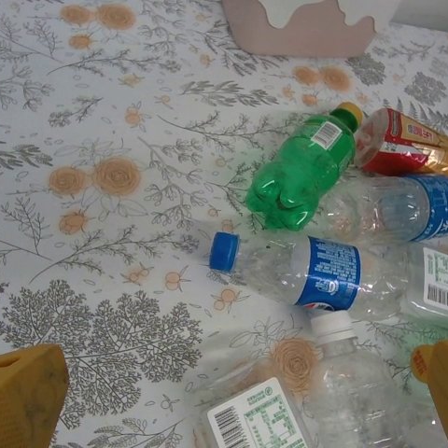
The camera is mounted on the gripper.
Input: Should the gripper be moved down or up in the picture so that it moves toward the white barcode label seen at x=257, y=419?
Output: Down.
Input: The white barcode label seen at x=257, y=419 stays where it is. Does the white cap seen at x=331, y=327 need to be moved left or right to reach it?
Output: Left.
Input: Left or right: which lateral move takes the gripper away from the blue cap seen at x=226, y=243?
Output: Right.
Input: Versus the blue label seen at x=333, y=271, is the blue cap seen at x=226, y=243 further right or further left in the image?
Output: Left.
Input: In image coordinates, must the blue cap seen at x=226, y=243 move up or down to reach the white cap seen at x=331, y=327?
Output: Down.
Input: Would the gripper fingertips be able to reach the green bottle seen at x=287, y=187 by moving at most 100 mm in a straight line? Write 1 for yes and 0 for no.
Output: 0
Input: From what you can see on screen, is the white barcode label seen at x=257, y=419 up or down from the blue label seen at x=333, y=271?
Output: Down.
